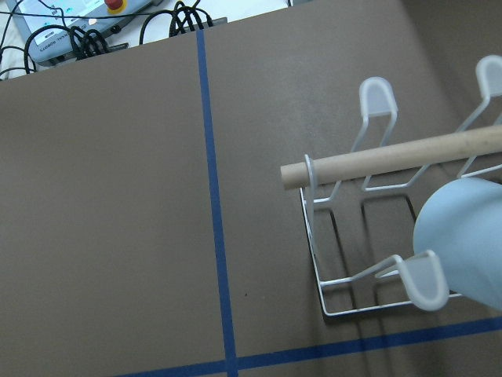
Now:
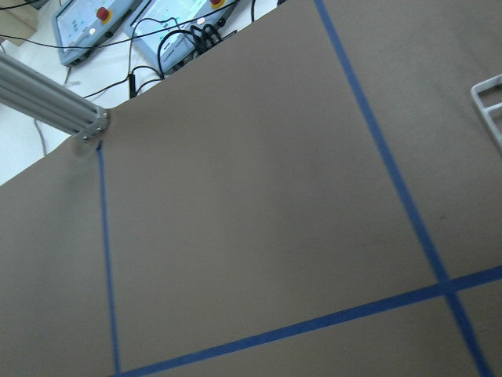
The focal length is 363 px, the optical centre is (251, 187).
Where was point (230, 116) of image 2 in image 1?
[82, 137]
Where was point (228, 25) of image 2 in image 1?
[123, 34]
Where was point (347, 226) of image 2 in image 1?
[162, 285]
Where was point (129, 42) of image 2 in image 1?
[8, 15]
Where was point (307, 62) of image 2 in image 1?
[174, 107]
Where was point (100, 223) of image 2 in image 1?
out of view
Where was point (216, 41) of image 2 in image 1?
[101, 49]
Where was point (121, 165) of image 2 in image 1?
out of view
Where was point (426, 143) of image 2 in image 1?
[252, 220]
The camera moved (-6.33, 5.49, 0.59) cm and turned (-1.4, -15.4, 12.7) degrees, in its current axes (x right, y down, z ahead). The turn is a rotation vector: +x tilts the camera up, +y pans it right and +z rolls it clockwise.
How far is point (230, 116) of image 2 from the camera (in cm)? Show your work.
In image 1: (82, 137)
Lens distortion: small
With the camera's turn undone = (82, 137) rotated by (1.4, 15.4, -12.7) degrees = (182, 158)
Shift in x = 182 - 230 = -48 px
Pixels from centre = 182 - 251 = -69 px
Depth = (focal length * move right - pixels from centre * move ahead) / shift = (363 * (-6.33) - (-69) * 0.59) / (-48) = (-2297.79 - (-40.71)) / (-48) = -2257.08 / (-48) = 47.0 cm
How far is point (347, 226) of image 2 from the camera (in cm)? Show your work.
In image 1: (162, 285)
Lens distortion: small
With the camera's turn undone = (162, 285) rotated by (1.4, 15.4, -12.7) degrees = (283, 280)
Shift in x = 283 - 347 = -64 px
Pixels from centre = 283 - 251 = 32 px
Depth = (focal length * move right - pixels from centre * move ahead) / shift = (363 * (-6.33) - 32 * 0.59) / (-64) = (-2297.79 - 18.88) / (-64) = -2316.67 / (-64) = 36.2 cm
